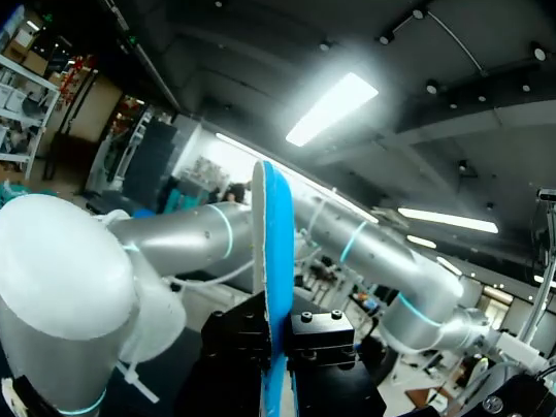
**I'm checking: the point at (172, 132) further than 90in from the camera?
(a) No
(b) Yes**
(a)

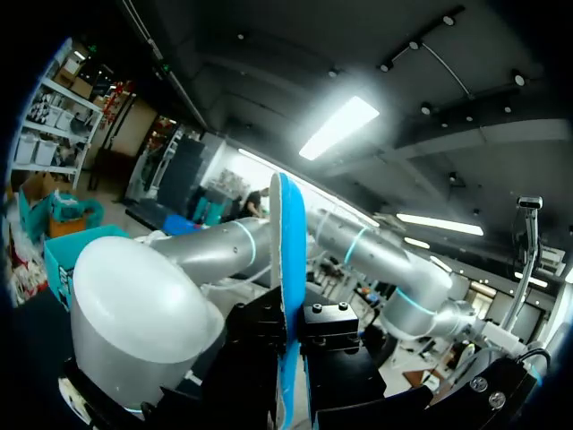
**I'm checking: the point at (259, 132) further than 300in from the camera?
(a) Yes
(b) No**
(b)

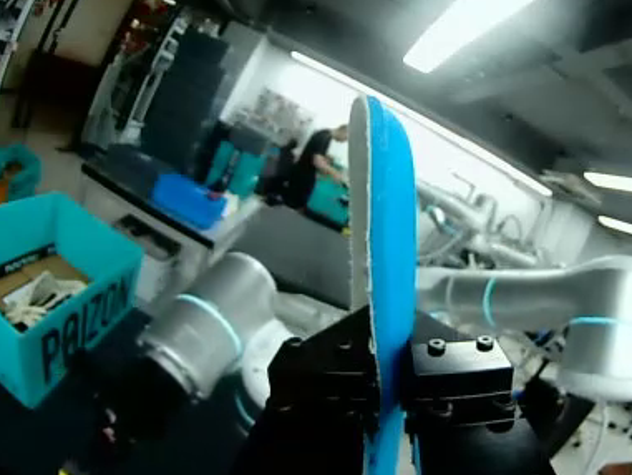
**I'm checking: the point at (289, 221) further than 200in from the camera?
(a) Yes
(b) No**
(b)

